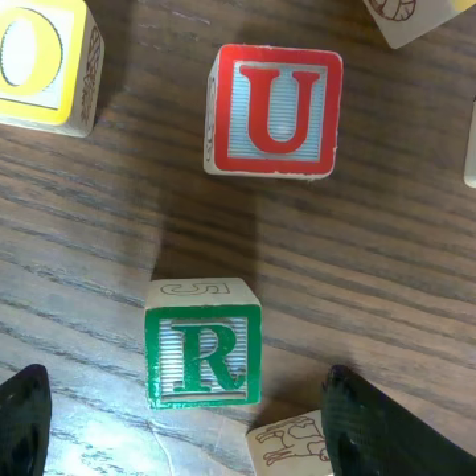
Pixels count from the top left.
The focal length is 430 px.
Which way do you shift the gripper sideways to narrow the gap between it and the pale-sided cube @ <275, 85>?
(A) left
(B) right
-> (B)
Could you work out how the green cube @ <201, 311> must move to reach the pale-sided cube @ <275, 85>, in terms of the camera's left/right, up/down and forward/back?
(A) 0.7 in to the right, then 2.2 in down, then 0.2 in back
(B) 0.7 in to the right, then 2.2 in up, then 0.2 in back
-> (B)
